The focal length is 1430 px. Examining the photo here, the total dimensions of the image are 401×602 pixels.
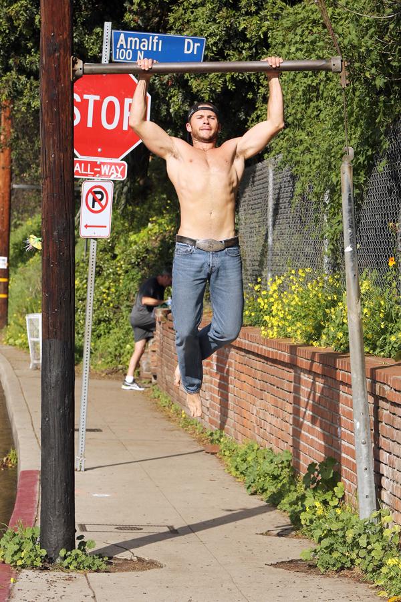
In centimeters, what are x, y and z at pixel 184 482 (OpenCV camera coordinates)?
(-14, 165, 1297)

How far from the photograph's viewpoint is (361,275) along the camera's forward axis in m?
11.9

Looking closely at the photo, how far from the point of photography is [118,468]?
1375 centimetres

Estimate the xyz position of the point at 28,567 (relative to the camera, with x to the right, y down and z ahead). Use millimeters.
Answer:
(-1015, 1570, 8427)

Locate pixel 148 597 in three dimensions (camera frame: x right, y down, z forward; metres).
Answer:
(-0.28, 1.60, 7.73)

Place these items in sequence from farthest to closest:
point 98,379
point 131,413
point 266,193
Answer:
point 98,379, point 131,413, point 266,193

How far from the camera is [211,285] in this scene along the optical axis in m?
9.66

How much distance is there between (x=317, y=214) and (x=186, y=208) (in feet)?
14.3

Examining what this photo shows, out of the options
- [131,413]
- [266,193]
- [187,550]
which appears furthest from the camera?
[131,413]

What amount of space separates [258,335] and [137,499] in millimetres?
2853

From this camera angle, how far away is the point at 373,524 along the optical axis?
850 centimetres

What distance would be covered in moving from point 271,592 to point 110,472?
5620 millimetres

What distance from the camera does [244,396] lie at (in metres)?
14.9

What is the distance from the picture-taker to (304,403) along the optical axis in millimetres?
11687

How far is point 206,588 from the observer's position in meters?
8.04

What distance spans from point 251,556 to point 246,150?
273 centimetres

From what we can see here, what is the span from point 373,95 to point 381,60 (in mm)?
303

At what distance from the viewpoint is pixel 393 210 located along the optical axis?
11.0 metres

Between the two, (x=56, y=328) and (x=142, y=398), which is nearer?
(x=56, y=328)

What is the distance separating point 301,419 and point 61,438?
141 inches

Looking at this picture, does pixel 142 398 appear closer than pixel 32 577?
No

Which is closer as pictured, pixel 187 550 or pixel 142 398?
pixel 187 550

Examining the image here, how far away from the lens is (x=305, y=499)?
10.7 m
